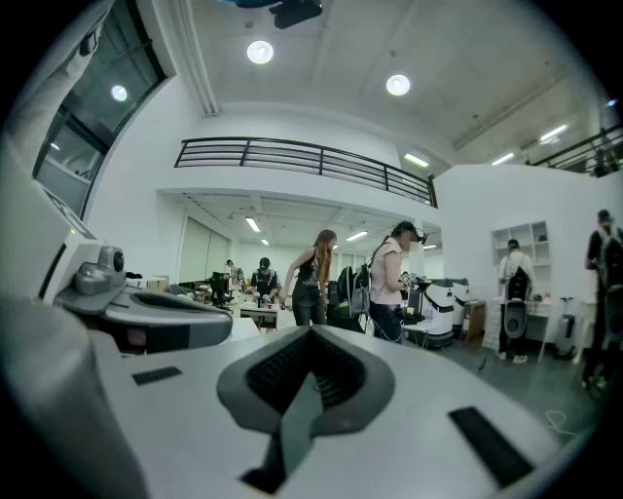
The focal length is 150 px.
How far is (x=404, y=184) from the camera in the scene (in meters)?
2.981

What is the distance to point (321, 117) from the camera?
274.0 centimetres

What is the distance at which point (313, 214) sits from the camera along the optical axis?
376.0 centimetres

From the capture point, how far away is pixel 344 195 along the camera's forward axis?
253.0 centimetres

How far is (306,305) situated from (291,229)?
394.0 centimetres

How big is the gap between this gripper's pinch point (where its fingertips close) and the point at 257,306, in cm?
246.5

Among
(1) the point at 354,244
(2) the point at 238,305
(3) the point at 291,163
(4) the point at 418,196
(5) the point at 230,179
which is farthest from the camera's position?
(1) the point at 354,244

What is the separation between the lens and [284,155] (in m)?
2.556

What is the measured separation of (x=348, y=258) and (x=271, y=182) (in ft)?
15.968

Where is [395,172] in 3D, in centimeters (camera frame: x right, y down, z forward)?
(198.5, -190.8, 299.6)

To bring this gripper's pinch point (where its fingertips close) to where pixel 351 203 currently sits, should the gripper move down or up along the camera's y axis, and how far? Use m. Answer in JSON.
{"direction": "up", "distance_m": 0.936}

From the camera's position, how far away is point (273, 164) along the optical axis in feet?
8.321

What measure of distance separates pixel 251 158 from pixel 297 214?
1792mm

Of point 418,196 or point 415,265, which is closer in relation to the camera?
point 415,265

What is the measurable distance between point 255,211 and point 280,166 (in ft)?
4.939

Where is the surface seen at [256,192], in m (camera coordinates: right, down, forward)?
(-0.956, -1.017, 2.334)

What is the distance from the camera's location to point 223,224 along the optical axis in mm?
5008

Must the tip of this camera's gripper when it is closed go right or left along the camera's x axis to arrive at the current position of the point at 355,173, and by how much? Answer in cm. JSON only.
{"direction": "right", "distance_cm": 91.2}

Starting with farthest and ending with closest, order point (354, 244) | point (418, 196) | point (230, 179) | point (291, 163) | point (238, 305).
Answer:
point (354, 244) > point (238, 305) > point (418, 196) > point (291, 163) > point (230, 179)

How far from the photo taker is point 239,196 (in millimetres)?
2924

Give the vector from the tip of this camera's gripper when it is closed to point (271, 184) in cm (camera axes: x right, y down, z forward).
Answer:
(-68.9, -118.5, 220.1)

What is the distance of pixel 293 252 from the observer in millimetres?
6409

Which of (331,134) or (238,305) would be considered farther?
(238,305)

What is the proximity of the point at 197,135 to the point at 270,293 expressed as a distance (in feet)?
12.648

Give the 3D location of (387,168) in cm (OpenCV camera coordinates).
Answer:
(174.9, -194.5, 293.5)

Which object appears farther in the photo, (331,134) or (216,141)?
(331,134)

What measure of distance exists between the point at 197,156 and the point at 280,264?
4.867 m
